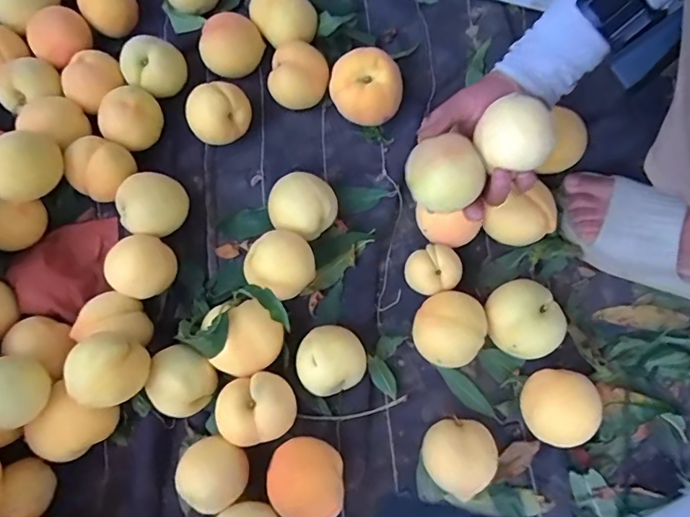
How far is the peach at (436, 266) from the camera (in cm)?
52.9
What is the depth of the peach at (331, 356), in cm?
49.9
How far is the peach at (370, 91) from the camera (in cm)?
55.7
